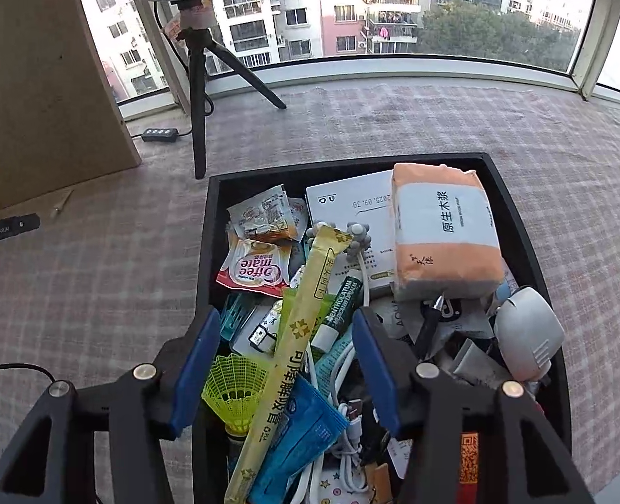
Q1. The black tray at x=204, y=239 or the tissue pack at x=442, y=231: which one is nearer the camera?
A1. the tissue pack

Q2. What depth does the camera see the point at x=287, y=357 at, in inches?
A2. ~7.8 inches

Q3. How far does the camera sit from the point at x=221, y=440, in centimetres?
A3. ~21.3 centimetres

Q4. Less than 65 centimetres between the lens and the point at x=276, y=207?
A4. yep

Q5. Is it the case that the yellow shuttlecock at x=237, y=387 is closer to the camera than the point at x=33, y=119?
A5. yep

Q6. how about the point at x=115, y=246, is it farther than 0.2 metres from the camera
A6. yep

